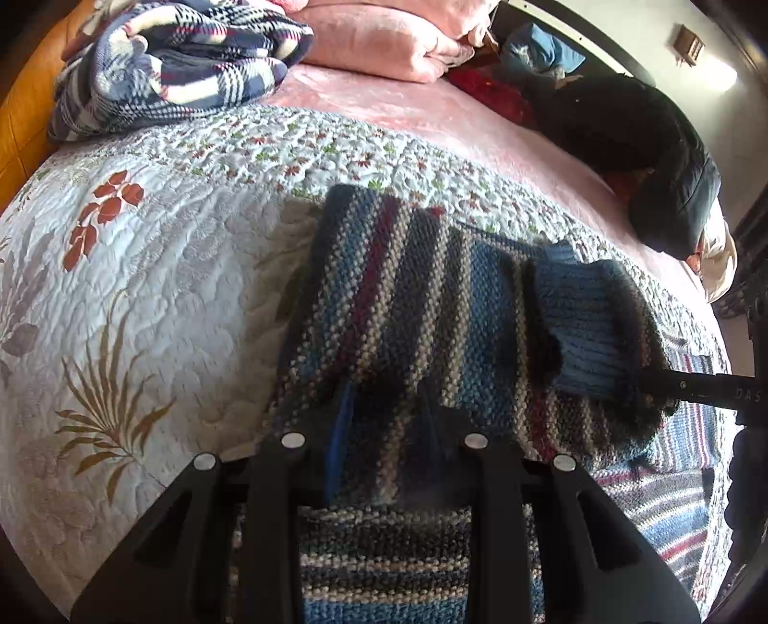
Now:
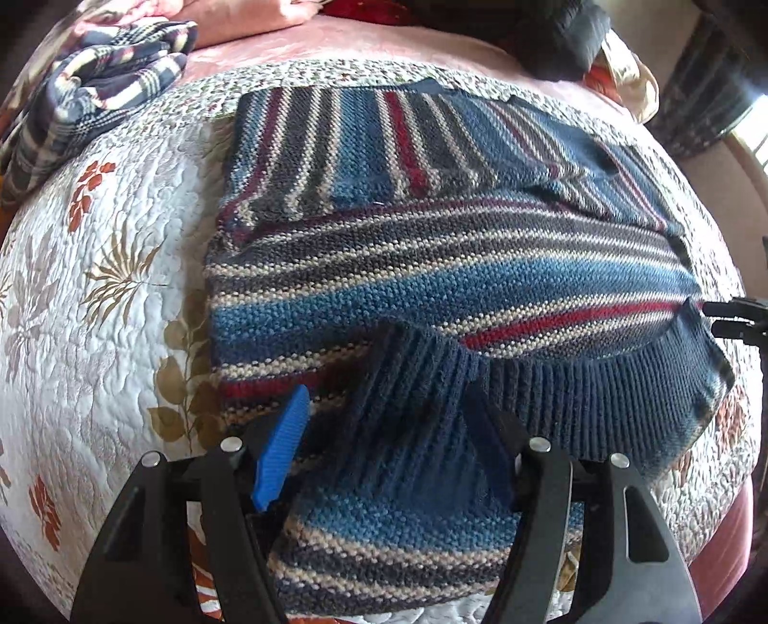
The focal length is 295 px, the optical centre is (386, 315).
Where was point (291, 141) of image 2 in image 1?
[396, 335]
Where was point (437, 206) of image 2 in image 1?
hidden
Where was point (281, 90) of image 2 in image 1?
[396, 204]
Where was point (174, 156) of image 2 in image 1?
[216, 234]
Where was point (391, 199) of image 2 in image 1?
hidden
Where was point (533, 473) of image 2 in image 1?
on the gripper
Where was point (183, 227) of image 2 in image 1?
[200, 399]
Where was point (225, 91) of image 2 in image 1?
[316, 150]
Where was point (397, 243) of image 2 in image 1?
hidden
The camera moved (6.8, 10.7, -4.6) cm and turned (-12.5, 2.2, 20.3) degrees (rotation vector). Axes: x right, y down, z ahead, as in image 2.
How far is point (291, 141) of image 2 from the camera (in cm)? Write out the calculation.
Same point in image 1: (396, 335)
Lens distortion: too large to triangulate
Depth by eye ~ 18.4 cm
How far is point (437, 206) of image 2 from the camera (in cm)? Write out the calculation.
Same point in image 1: hidden, so can't triangulate
Depth by eye ~ 18.6 cm
